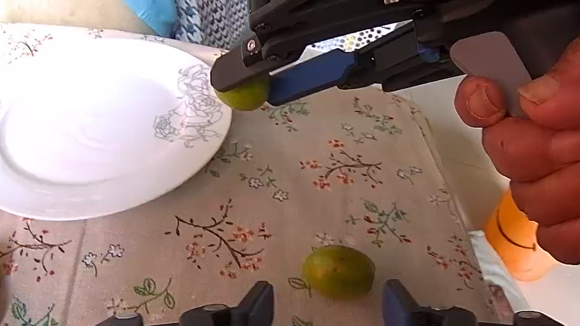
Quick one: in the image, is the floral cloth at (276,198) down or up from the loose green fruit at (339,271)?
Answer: Up.
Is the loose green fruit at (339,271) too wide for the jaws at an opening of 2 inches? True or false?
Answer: False.
